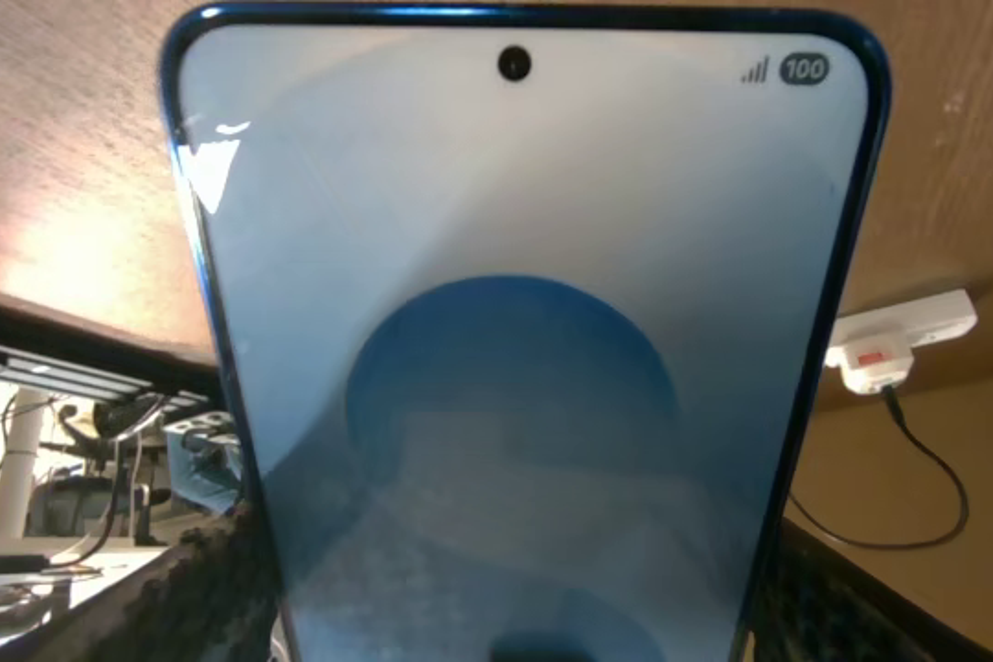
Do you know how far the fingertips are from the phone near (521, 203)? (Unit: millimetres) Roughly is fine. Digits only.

56

